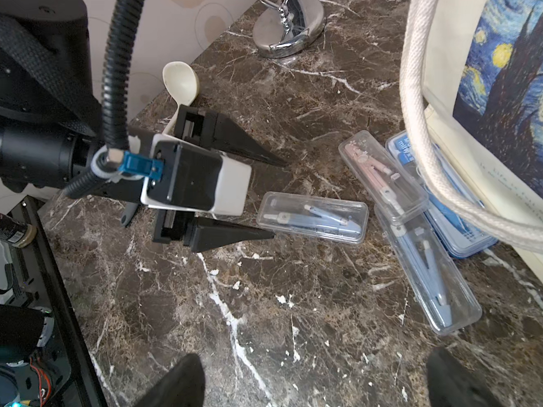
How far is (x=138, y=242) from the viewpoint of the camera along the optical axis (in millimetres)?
451

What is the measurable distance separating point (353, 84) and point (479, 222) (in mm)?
333

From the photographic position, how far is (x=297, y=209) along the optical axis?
1.144 feet

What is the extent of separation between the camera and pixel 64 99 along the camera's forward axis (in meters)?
0.167

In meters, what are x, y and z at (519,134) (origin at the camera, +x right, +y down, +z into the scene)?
(0.185, -0.048, 0.181)

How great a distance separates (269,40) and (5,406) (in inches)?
24.04

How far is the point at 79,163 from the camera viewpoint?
21.3cm

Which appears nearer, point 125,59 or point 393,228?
point 125,59

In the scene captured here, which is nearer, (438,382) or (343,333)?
(438,382)

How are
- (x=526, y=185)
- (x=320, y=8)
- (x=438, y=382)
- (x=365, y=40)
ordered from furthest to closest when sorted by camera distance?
(x=320, y=8), (x=365, y=40), (x=526, y=185), (x=438, y=382)

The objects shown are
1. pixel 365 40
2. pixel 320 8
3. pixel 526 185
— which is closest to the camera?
pixel 526 185

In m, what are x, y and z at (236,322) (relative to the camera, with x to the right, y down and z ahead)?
(-0.037, 0.127, 0.326)

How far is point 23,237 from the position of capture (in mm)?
547

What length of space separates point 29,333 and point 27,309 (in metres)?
0.028

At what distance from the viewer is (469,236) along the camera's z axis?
0.797 ft

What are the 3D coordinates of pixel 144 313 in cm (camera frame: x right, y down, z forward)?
(-15.9, 13.4, 38.7)

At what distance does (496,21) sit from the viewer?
0.163 metres

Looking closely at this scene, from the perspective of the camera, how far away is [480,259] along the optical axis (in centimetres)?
24.2

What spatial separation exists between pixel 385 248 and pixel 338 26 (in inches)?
15.75

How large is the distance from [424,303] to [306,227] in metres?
0.149

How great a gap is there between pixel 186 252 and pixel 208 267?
46 mm

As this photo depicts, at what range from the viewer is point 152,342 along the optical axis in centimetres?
36.3

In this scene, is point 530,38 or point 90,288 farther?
point 90,288
